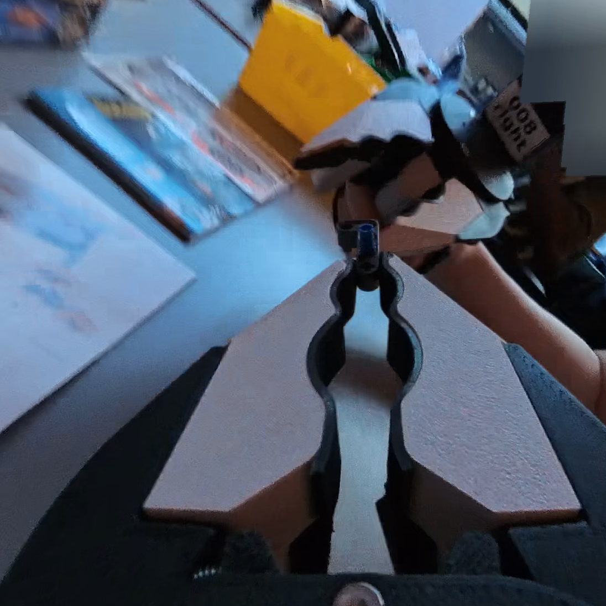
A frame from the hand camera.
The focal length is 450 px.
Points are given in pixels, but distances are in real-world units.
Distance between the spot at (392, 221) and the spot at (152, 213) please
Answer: 0.170 m.
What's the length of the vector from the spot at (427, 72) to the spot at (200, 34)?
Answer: 1.336 m.
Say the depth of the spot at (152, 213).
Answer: 0.295 m.
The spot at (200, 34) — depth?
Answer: 0.606 m.
